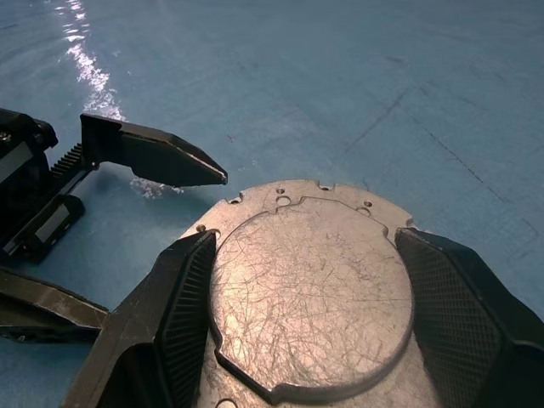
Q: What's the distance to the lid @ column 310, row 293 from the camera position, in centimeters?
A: ~8.8 centimeters
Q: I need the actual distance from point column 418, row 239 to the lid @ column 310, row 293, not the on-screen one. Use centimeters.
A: ~3.3 centimeters
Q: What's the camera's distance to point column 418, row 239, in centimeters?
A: ~9.1 centimeters
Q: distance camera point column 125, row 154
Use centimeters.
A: ~16.7 centimeters
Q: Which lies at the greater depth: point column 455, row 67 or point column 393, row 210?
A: point column 455, row 67
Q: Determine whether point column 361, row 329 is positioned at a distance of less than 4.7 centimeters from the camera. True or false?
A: false
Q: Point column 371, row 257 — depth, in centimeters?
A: ~9.6 centimeters
